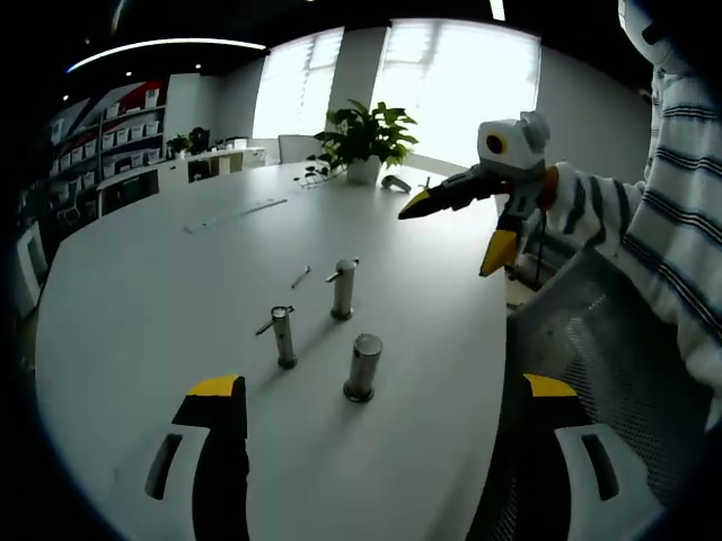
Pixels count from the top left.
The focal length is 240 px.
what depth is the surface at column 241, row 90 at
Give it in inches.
Maybe 117.5 inches.
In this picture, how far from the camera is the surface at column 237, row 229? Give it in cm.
Close to 41.3 centimeters.
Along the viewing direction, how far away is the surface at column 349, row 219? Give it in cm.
About 53.6 centimeters from the camera.
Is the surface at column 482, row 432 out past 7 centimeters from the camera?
yes
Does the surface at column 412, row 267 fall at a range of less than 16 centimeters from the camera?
no
